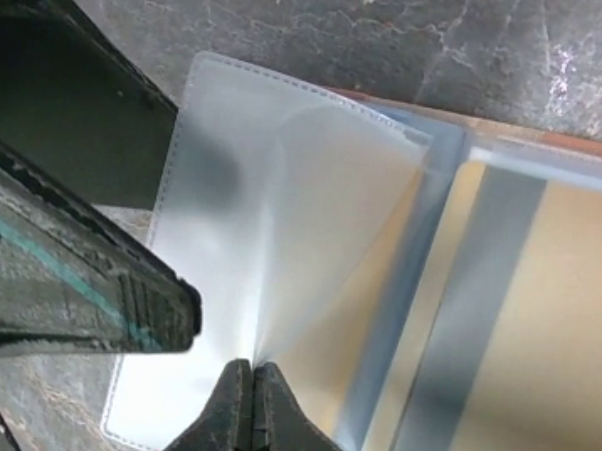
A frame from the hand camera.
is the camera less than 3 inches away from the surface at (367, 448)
No
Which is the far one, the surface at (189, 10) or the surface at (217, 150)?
The surface at (189, 10)
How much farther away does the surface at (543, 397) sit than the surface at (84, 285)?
0.9 inches
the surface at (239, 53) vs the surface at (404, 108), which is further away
The surface at (239, 53)
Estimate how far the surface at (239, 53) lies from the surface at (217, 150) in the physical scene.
2.1 inches
